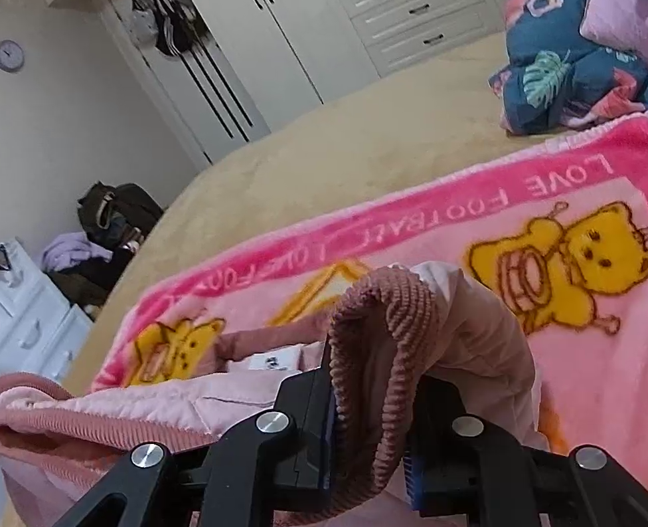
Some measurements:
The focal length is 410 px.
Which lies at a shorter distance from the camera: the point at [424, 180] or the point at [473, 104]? point at [424, 180]
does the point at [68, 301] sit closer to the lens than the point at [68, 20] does Yes
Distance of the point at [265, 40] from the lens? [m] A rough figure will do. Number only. 2.2
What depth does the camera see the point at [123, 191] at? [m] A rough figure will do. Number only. 2.2
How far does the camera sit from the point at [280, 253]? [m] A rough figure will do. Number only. 0.7
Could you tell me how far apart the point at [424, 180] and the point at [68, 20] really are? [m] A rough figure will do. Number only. 3.2
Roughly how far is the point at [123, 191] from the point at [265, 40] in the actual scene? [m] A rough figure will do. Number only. 1.3
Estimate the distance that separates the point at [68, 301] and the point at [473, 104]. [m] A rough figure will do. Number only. 1.8
